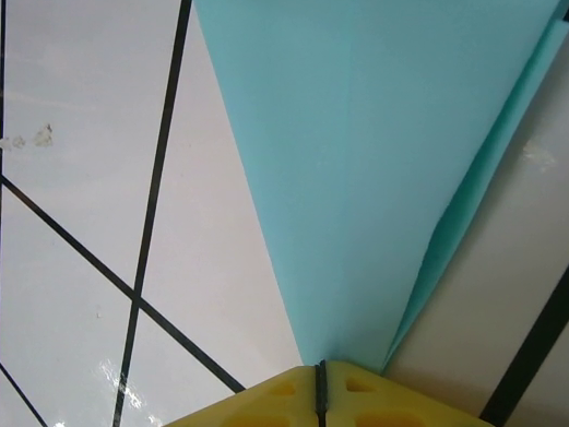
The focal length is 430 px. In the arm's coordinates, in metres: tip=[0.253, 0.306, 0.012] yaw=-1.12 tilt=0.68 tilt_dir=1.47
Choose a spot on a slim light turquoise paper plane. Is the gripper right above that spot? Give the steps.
Slim light turquoise paper plane: at (368, 78)
Going straight down, the gripper lands at: (331, 383)
Gap right in the picture ≈ 0.013 m
Gap up in the picture ≈ 0.064 m
Picture right, in the arm's axes = (cos(yaw), sin(yaw)) = (cos(-1.12), sin(-1.12)) = (0.436, -0.900)
Picture up, in the arm's axes = (-sin(yaw), cos(yaw)) = (0.900, 0.436)
Move = gap right × picture right + gap up × picture up = 0.013 × (0.436, -0.900) + 0.064 × (0.900, 0.436) = (0.063, 0.016) m
Target = tip + move = (0.253, 0.306) + (0.063, 0.016) = (0.316, 0.322) m
Length of the move = √(0.063² + 0.016²) = 0.065 m
Lined up (within 0.02 m)? 0.065 ≥ 0.02, so no
